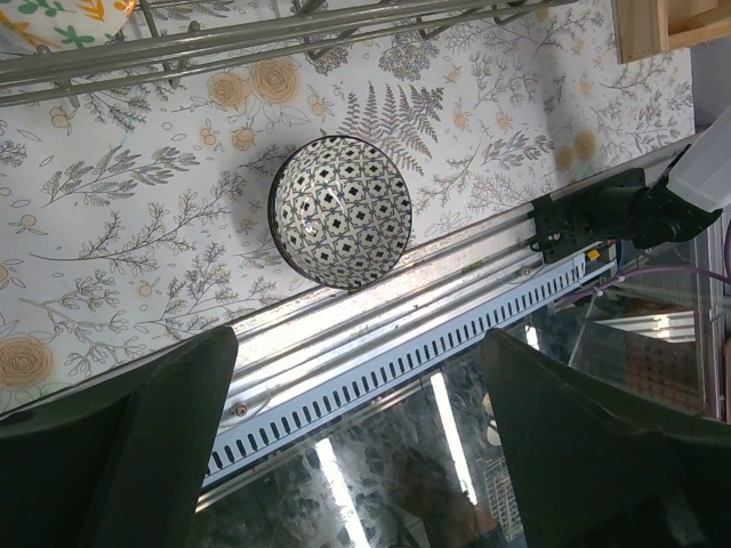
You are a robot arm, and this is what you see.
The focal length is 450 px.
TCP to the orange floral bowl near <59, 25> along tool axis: 17cm
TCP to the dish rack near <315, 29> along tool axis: 17cm
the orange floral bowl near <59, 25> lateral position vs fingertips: left 16cm
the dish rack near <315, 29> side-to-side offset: left 2cm
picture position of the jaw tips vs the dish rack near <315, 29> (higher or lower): lower
